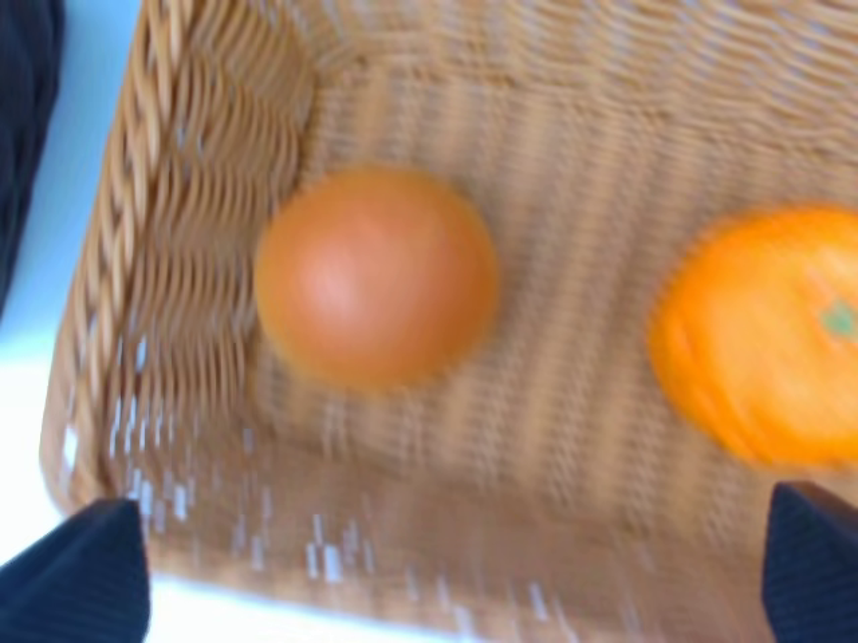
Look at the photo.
Prompt: What does the orange seen at <377, 275> measure across?
Response: about 69 mm

Prompt: Any idea how far the tan basket seen at <528, 496> is from the orange seen at <377, 275>?
Response: about 104 mm

Prompt: In terms of distance to the camera, which is greater: the tan basket or the orange seen at <377, 275>?
Response: the tan basket

